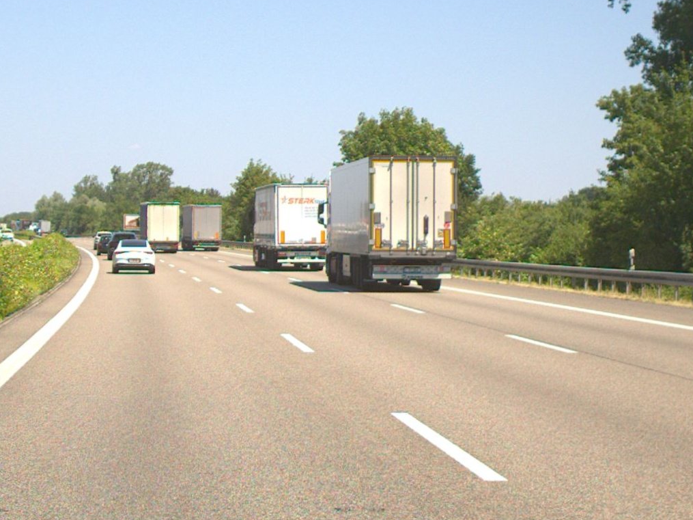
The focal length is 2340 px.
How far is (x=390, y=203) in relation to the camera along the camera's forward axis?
222 feet

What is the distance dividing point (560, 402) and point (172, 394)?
12.8 feet

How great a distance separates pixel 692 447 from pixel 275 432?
3.39 metres

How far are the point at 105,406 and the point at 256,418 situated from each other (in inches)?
81.4

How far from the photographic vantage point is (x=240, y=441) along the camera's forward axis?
1821 centimetres

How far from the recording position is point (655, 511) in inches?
545

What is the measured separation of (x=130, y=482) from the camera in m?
15.2

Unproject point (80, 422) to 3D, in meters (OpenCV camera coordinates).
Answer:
(-2.29, 1.39, 20.09)

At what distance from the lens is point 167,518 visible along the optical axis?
13106mm

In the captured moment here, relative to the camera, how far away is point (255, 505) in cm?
1382

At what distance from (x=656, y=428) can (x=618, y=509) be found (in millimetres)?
6051

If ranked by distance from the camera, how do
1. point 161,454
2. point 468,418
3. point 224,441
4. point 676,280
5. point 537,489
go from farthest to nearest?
point 676,280, point 468,418, point 224,441, point 161,454, point 537,489

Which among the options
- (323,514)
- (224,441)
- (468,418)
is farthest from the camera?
(468,418)

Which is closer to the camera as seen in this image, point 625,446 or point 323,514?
point 323,514

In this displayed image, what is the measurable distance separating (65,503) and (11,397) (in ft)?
30.9

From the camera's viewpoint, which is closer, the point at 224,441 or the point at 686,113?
the point at 224,441

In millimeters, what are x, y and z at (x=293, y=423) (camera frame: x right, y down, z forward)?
(-457, 1393, 20018)

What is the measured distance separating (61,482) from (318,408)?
6.82m

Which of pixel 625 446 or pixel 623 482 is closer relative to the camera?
pixel 623 482

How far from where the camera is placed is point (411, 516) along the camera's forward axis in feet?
43.6

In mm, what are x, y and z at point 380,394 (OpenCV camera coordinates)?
(348, 1360, 23915)

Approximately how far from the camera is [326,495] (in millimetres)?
14469

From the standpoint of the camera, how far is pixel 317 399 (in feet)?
76.4
